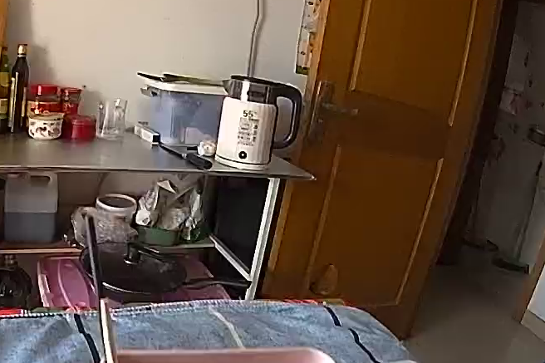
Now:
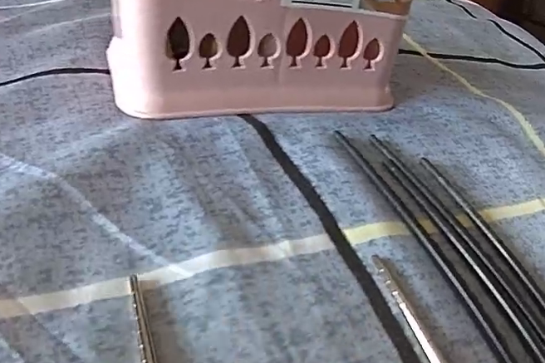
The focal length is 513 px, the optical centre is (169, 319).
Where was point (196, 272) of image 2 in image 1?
out of view
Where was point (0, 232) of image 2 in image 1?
out of view
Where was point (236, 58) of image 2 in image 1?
out of view
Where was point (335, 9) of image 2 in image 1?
out of view
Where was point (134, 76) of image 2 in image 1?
out of view
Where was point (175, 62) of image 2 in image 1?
out of view
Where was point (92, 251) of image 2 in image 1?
out of view
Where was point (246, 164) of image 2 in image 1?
out of view
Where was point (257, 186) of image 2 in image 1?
out of view
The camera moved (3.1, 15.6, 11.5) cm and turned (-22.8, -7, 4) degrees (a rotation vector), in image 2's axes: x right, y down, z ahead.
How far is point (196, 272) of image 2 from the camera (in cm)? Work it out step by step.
Same point in image 1: out of view, so can't triangulate
Depth by eye ≈ 16.3 cm
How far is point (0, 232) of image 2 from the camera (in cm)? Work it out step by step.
Same point in image 1: out of view, so can't triangulate
Depth by eye ≈ 17.3 cm
